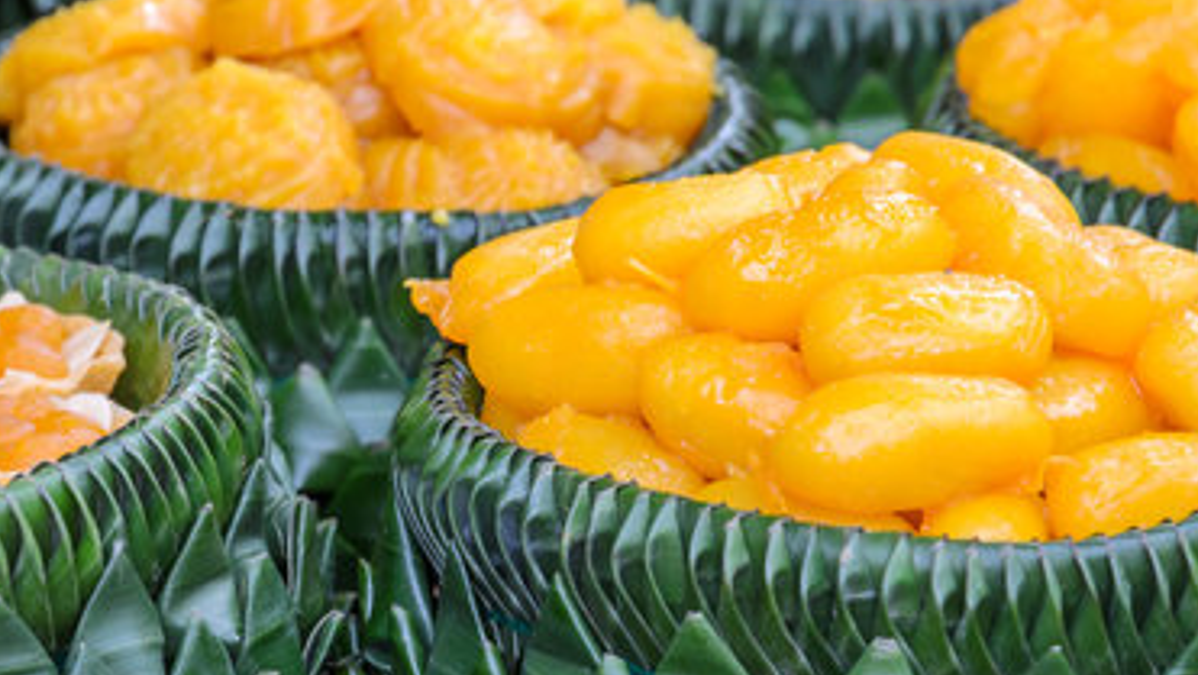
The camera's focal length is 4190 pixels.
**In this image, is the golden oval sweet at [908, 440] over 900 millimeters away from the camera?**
nope

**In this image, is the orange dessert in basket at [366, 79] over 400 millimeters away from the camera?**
yep

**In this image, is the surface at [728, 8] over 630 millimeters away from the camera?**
yep

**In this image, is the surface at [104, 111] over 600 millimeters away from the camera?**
yep

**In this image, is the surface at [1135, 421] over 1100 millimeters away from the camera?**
nope

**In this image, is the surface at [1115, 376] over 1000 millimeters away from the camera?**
nope

